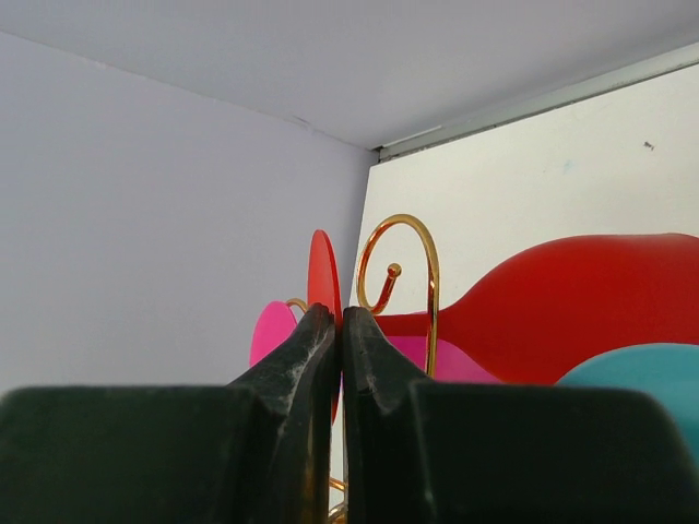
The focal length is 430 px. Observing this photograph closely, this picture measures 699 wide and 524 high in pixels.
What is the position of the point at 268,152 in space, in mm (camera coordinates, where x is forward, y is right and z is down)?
(792, -145, -197)

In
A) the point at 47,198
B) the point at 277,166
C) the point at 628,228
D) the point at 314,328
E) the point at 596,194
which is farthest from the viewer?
the point at 277,166

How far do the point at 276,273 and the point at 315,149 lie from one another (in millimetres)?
255

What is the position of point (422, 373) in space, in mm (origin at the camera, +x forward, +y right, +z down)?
(84, 15, 23)

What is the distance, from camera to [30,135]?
603 mm

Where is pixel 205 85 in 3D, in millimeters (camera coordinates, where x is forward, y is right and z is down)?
(685, -227, -278)

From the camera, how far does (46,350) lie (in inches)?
24.52

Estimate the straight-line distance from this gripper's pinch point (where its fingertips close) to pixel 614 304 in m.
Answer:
0.102

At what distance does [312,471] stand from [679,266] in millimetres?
166

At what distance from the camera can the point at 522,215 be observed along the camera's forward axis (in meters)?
0.538

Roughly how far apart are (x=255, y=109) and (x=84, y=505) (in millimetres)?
803

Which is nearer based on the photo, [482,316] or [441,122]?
[482,316]

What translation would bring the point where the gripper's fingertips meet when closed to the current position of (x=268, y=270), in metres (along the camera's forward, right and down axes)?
(0.653, -0.144, 0.003)

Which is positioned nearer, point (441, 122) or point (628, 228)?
point (628, 228)

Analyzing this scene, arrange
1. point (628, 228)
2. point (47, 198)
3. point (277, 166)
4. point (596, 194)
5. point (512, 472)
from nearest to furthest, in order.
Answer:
point (512, 472), point (628, 228), point (596, 194), point (47, 198), point (277, 166)

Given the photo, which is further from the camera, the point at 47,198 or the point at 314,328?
the point at 47,198

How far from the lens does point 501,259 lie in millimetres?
552

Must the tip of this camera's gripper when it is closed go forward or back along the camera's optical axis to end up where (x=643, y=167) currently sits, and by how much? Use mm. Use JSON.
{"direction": "forward", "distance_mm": 272}

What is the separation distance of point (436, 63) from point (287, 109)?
0.301m

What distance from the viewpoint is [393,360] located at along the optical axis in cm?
9.3

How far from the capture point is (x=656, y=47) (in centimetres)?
43.9

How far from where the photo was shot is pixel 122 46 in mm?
589

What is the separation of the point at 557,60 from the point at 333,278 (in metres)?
0.495

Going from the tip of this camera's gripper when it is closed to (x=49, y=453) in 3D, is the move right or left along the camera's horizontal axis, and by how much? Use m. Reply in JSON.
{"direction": "left", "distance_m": 0.019}

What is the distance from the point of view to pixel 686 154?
1.284 feet

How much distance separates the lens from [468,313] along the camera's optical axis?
0.174 metres

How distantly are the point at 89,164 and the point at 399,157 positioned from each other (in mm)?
525
